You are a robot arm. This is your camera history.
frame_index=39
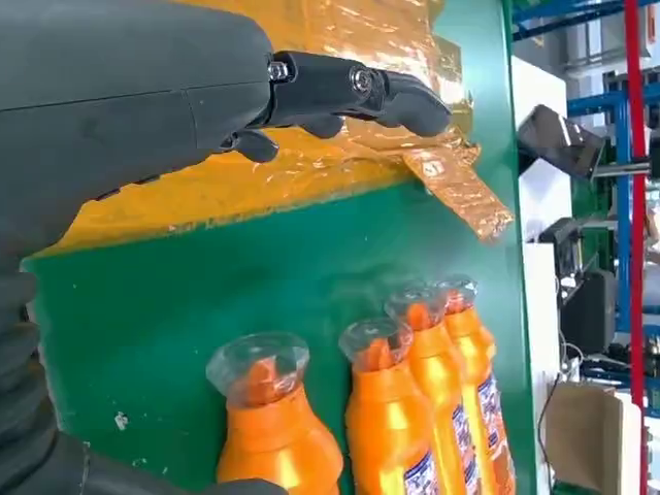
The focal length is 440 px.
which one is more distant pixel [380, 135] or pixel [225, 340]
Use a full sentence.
Measured from the camera, the farther of pixel [380, 135] and pixel [225, 340] is pixel [380, 135].
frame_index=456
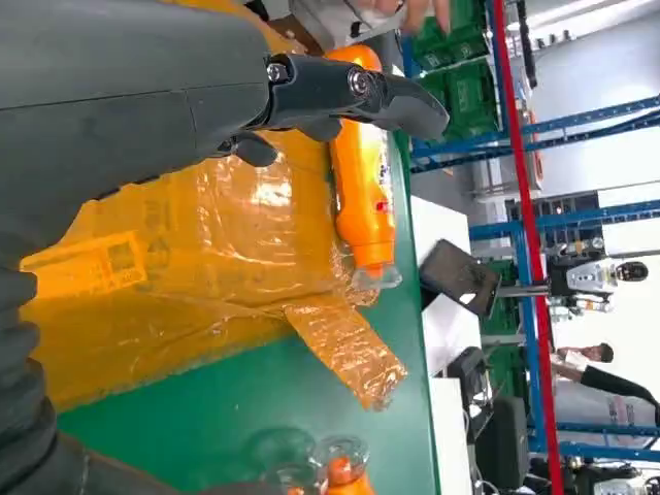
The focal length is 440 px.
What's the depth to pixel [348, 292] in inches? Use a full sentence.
The distance between the camera and pixel [348, 292] comes out to 20.9 inches.
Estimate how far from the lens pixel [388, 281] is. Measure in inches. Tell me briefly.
The z-distance from the camera to pixel [388, 281] is 20.7 inches.
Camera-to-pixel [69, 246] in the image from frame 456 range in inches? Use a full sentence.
From where the picture was taken, pixel [69, 246] in the image from frame 456 is about 9.9 inches away.
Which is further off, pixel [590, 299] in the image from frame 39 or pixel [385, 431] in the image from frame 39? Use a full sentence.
Out of pixel [590, 299] in the image from frame 39 and pixel [385, 431] in the image from frame 39, the one further from the camera is pixel [590, 299] in the image from frame 39.
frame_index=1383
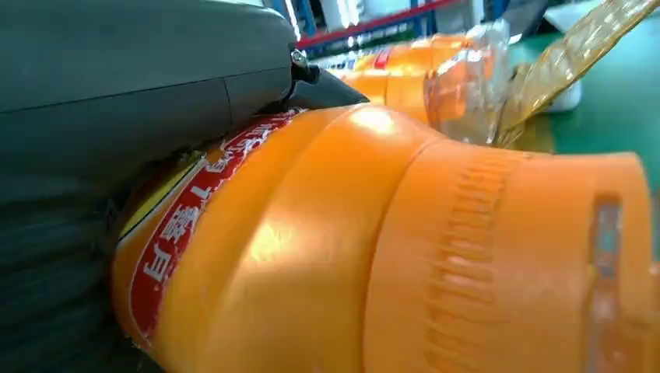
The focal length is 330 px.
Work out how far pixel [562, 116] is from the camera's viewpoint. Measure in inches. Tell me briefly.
Pixel [562, 116] sits 9.4 inches from the camera.
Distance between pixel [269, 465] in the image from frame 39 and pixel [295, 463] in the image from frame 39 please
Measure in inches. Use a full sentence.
Between pixel [269, 465] in the image from frame 39 and pixel [295, 463] in the image from frame 39, the distance is 0.6 inches.
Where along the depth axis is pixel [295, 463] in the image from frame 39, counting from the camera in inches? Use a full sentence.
The depth of pixel [295, 463] in the image from frame 39 is 10.3 inches.
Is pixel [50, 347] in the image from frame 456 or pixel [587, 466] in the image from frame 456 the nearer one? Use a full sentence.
Looking at pixel [50, 347] in the image from frame 456 and pixel [587, 466] in the image from frame 456, the camera sits closer to pixel [50, 347] in the image from frame 456.
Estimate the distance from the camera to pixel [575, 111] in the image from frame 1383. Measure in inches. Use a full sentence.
Pixel [575, 111] in the image from frame 1383 is at a depth of 9.5 inches.
